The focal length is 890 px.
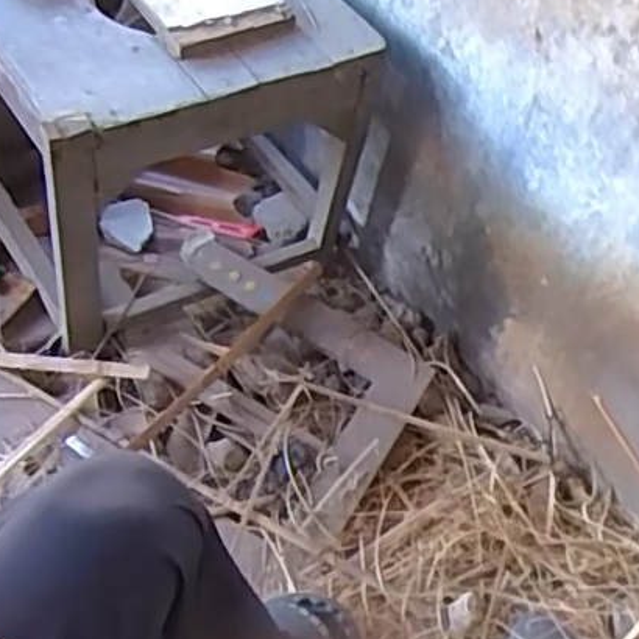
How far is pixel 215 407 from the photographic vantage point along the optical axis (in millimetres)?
1147

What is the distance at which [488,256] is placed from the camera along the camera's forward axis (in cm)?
112.8

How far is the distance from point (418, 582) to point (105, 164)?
0.599 metres

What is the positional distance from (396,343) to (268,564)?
1.199 feet

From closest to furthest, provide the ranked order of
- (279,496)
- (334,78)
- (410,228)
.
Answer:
(334,78), (279,496), (410,228)

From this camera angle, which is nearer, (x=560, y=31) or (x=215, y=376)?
(x=560, y=31)

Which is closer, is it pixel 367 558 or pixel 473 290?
pixel 367 558

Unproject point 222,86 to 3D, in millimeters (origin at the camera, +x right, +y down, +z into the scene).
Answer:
(-108, -258, 973)

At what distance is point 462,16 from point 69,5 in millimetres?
451

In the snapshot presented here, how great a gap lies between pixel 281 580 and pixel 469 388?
401 millimetres

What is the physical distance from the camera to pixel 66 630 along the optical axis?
48.6cm

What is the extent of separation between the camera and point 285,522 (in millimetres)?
1081

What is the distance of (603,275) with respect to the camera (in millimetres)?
985

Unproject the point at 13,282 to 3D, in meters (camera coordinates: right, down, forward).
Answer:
(-0.422, -0.051, 1.222)

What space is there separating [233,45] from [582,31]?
15.16 inches

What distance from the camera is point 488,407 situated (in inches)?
48.71

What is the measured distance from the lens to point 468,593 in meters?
1.050

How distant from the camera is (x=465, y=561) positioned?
1070 millimetres

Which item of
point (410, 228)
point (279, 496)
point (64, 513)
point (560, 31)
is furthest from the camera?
point (410, 228)

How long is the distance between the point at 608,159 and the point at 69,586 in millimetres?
691

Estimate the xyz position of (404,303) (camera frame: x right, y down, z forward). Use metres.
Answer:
(0.128, -0.025, 1.334)

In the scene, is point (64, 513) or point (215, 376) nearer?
point (64, 513)

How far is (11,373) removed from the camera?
1.136 meters
